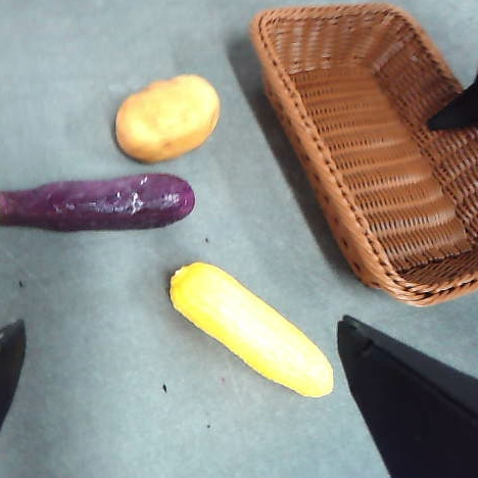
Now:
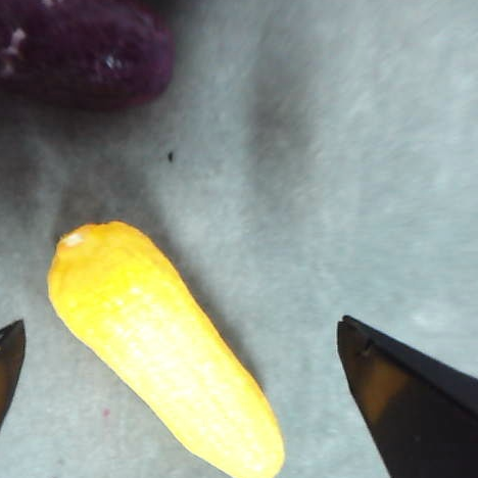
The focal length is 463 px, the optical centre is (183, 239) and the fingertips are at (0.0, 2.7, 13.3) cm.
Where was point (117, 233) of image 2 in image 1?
[198, 264]
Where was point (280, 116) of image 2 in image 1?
[251, 210]
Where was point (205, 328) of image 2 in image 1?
[266, 307]
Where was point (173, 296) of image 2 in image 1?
[241, 292]
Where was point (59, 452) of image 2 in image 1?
[205, 408]
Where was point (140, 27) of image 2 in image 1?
[178, 183]
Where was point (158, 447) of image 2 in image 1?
[261, 397]
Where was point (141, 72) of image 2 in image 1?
[183, 198]
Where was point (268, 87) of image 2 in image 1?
[240, 199]
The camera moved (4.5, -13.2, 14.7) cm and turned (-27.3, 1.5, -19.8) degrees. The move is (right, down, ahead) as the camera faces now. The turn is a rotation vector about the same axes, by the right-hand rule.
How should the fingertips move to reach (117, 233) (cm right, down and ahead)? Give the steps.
Match in image 1: (198, 264)
Lens distortion: small
Corrected for the turn = (198, 264) rotated by (27.3, -1.5, 19.8) degrees = (217, 38)
Disparity in y = 38 - 233 = -195 px
Pixels from centre = 38 - 239 = -201 px
Depth = (focal length * move down - pixels from centre * move ahead) / disparity = (463 * (-13.2) - (-201) * 14.7) / (-195) = (-6111.6 - (-2954.7)) / (-195) = -3156.9 / (-195) = 16.2 cm
Right of the camera = (x - centre x) * depth / focal length = (117 - 183) * 16.2 / 463 = -2.3 cm
Down from the camera = (y - centre y) * depth / focal length = (233 - 239) * 16.2 / 463 = -0.2 cm
Offset = (right, down, depth) - fingertips = (-2.3, -0.2, 16.2) - (0.0, 2.7, 13.3) = (-2.3, -2.9, 2.9) cm
Is that point where the fingertips would close? no
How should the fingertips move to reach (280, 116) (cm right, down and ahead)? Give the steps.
Match in image 1: (251, 210)
Lens distortion: small
Corrected for the turn = (251, 210) rotated by (27.3, -1.5, 19.8) degrees = (296, -3)
Disparity in y = -3 - 116 = -119 px
Pixels from centre = -3 - 239 = -242 px
Depth = (focal length * move down - pixels from centre * move ahead) / disparity = (463 * (-13.2) - (-242) * 14.7) / (-119) = (-6111.6 - (-3557.4)) / (-119) = -2554.2 / (-119) = 21.5 cm
Right of the camera = (x - centre x) * depth / focal length = (280 - 183) * 21.5 / 463 = 4.5 cm
Down from the camera = (y - centre y) * depth / focal length = (116 - 239) * 21.5 / 463 = -5.7 cm
Offset = (right, down, depth) - fingertips = (4.5, -5.7, 21.5) - (0.0, 2.7, 13.3) = (4.5, -8.4, 8.2) cm
Is that point where the fingertips would close? no
